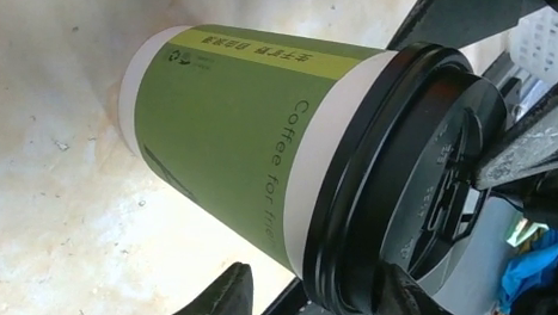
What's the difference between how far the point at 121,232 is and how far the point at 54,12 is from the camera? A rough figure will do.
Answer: about 47 mm
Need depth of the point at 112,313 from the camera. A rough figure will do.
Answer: about 231 mm
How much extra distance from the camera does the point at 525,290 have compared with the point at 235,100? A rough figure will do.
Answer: about 698 mm
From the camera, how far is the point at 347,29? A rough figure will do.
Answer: about 296 mm
